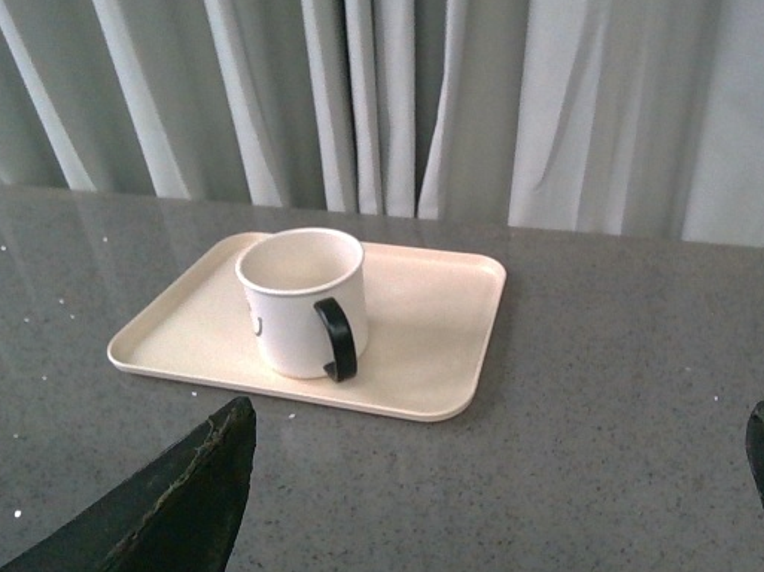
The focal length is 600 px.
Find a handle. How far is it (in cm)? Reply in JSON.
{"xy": [341, 370], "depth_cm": 42.5}
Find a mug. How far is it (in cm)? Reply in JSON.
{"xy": [301, 276], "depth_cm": 49.4}
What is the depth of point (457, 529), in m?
0.352
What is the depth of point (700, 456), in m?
0.398
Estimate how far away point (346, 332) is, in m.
0.413
